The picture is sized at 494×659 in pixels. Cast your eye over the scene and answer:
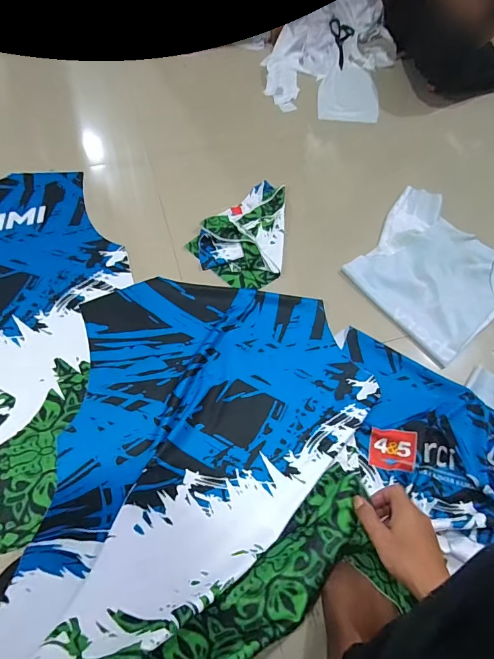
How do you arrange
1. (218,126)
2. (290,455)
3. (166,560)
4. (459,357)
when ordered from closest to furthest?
1. (166,560)
2. (290,455)
3. (459,357)
4. (218,126)

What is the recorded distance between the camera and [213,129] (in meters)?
0.96

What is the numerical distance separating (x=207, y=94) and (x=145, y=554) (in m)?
1.03

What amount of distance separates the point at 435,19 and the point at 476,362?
1031 millimetres

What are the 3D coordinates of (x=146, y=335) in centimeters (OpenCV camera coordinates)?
(-18.2, 1.2, 69.9)

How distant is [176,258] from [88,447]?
389 millimetres

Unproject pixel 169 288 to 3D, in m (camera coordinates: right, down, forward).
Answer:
(-0.151, -0.080, 0.749)

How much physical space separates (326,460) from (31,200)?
2.588ft

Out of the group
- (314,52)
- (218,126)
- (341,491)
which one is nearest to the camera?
(341,491)

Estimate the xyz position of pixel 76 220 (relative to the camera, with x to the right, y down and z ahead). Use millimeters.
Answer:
(-359, -229, 810)

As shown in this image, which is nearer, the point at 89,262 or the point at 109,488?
the point at 109,488

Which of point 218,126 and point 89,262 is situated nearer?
point 89,262

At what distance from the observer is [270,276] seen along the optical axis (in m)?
0.77

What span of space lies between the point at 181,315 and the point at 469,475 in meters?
0.55

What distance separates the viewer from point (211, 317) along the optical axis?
71.9 centimetres

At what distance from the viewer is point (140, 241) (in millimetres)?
790

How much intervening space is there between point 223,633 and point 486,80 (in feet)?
4.80

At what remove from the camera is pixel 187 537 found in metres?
0.50

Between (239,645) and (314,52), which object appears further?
(314,52)

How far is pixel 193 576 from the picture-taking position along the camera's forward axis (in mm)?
454

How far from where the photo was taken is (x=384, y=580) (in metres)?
0.52

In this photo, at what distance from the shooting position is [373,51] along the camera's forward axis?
1.11 metres

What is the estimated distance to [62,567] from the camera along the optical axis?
0.41 metres
